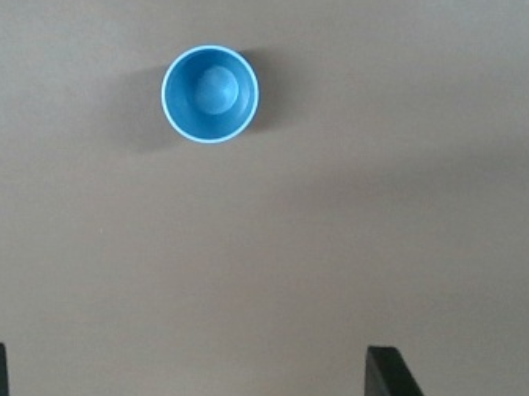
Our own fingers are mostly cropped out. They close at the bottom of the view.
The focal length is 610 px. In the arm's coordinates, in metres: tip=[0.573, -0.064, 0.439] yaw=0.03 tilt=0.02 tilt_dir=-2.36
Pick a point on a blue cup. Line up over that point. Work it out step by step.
Blue cup: pixel (211, 84)
Going straight down, the gripper lands at: (220, 172)
Offset right in the image ≈ -0.006 m
Offset up in the image ≈ 0.086 m
Image right, in the arm's axes = (cos(yaw), sin(yaw)) = (cos(0.03), sin(0.03)) = (1.000, 0.030)
Image up, in the arm's axes = (-sin(yaw), cos(yaw)) = (-0.030, 1.000)
Move = offset right × image right + offset up × image up = -0.006 × (1.000, 0.030) + 0.086 × (-0.030, 1.000) = (-0.009, 0.086) m
New position = tip + move = (0.573, -0.064) + (-0.009, 0.086) = (0.564, 0.022) m
Length of the move = √((-0.009)² + 0.086²) = 0.086 m
Lined up before moving (within 0.02 m)? 0.086 ≥ 0.02, so no
